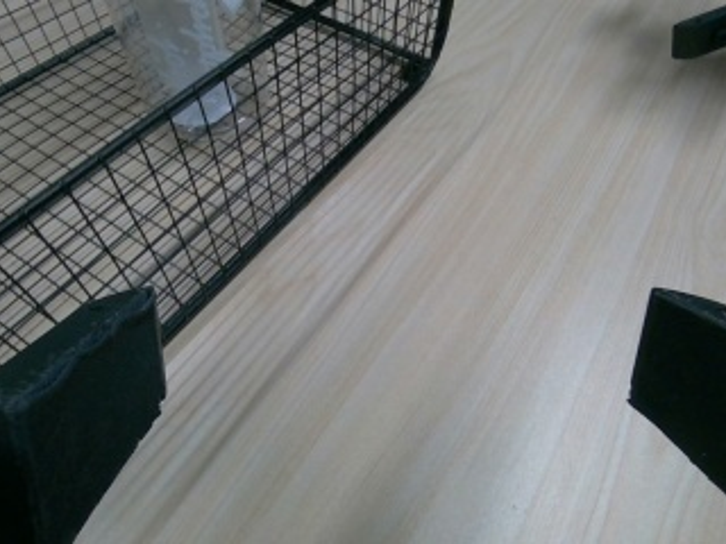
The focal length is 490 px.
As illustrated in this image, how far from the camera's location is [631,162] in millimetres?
303

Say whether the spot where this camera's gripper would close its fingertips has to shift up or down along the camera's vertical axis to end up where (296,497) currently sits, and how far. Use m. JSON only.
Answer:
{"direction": "down", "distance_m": 0.081}

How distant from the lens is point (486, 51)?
1.189ft

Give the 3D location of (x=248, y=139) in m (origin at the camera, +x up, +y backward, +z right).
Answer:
(0.081, -0.299, -0.070)

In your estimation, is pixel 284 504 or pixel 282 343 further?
pixel 282 343

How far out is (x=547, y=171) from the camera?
296 mm

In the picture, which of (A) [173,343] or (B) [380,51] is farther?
(B) [380,51]

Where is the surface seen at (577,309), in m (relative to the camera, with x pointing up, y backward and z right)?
(-0.018, -0.244, 0.105)

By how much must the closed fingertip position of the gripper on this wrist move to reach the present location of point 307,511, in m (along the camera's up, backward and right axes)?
(-0.085, -0.075, -0.029)

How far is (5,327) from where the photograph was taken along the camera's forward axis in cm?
21.8

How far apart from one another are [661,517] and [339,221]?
194 millimetres

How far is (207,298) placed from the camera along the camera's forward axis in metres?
0.232

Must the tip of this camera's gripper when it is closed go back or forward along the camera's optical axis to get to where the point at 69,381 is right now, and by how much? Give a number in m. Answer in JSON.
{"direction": "back", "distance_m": 0.053}

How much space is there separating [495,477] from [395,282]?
9.9cm

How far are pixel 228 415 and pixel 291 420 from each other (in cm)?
2.7

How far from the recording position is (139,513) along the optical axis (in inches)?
7.29

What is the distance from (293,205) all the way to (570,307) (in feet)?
0.492

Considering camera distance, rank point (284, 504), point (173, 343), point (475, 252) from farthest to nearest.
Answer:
point (475, 252), point (173, 343), point (284, 504)

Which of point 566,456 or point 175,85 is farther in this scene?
point 175,85

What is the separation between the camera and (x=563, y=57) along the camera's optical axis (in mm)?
361

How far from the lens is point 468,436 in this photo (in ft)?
0.680

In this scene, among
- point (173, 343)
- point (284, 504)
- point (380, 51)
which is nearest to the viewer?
point (284, 504)

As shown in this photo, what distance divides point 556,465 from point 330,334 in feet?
0.364

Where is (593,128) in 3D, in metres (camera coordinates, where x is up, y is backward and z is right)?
(0.093, -0.319, 0.149)

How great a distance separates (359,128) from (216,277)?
0.130 m

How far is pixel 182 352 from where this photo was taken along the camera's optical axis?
0.728ft

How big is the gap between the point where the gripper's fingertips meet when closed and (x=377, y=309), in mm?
126
